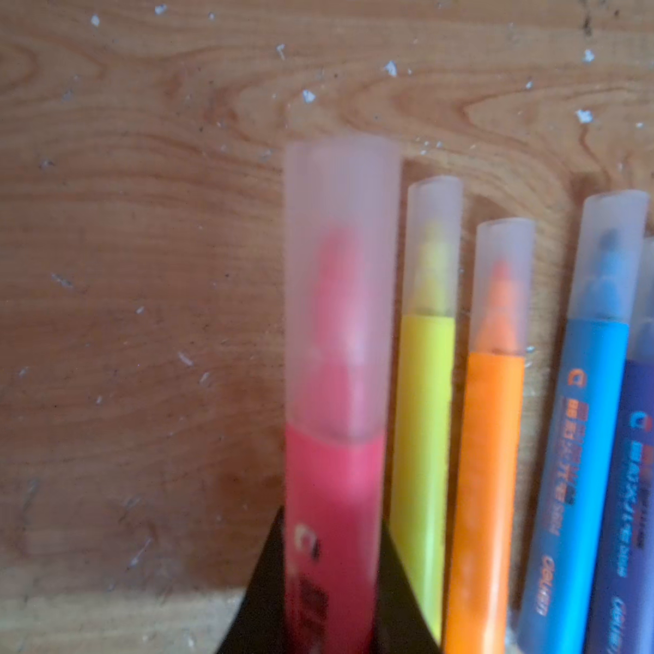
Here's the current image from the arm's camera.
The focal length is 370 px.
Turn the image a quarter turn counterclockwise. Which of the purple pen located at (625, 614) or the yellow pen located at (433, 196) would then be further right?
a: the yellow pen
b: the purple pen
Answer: b
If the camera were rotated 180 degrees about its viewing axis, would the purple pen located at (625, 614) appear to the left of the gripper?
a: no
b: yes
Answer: b
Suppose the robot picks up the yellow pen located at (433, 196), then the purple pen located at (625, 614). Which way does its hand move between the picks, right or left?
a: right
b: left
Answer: a
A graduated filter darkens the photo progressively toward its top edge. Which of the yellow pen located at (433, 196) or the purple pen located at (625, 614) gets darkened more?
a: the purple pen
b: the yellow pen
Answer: b
